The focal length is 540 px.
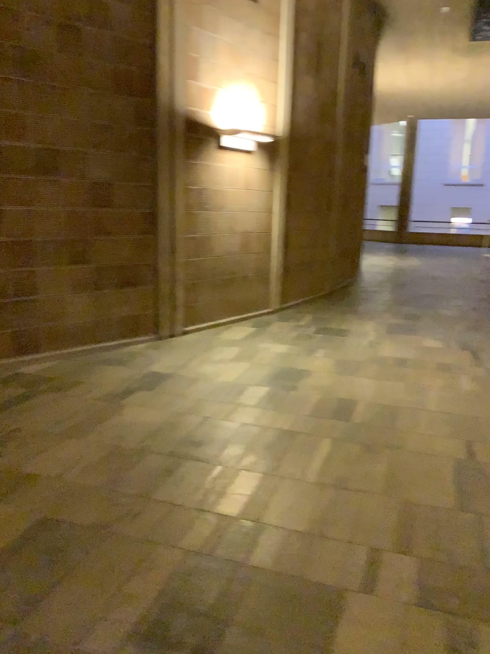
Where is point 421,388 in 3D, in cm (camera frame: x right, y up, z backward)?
(145, -56, -446)

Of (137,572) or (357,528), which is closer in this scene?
(137,572)

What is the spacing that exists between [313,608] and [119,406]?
7.47 ft

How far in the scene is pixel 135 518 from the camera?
2.51 metres

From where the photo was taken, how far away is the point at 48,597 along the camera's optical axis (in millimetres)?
1993

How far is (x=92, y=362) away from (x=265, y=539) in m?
2.98

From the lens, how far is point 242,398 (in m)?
4.12

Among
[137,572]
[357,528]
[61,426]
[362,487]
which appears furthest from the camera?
[61,426]

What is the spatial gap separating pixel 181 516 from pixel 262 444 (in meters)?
0.90

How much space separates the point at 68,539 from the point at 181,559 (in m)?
0.51

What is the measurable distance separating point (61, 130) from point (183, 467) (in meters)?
3.24

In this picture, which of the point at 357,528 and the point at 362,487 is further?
the point at 362,487

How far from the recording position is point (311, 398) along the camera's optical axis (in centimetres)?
414

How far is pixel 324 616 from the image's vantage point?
1938 millimetres

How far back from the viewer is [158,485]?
111 inches

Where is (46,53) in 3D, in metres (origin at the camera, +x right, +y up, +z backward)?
(-1.64, 2.21, -4.52)

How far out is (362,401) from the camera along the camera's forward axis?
4.12 meters

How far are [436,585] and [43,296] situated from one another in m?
3.92

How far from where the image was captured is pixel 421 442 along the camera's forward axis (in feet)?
11.3

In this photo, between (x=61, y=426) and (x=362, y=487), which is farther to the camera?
(x=61, y=426)

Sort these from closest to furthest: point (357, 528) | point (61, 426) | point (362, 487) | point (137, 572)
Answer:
point (137, 572), point (357, 528), point (362, 487), point (61, 426)

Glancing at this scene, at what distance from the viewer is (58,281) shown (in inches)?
194

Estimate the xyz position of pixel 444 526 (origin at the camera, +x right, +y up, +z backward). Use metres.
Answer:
(0.92, -0.95, -2.51)
